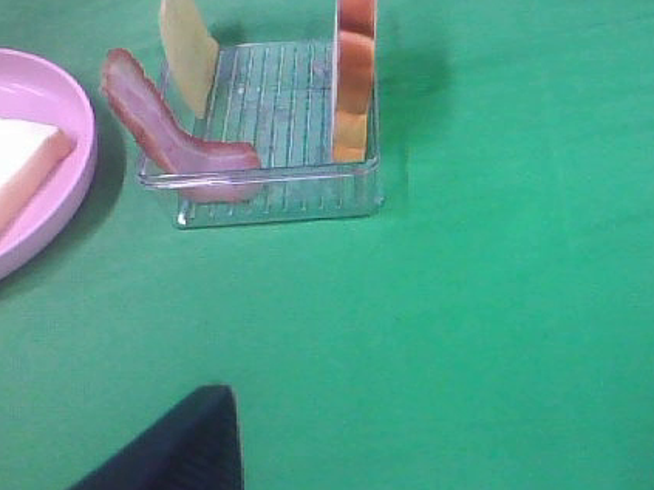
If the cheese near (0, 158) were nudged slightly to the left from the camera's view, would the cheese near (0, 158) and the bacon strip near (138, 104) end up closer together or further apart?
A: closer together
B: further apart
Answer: B
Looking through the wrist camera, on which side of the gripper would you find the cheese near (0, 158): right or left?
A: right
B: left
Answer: B
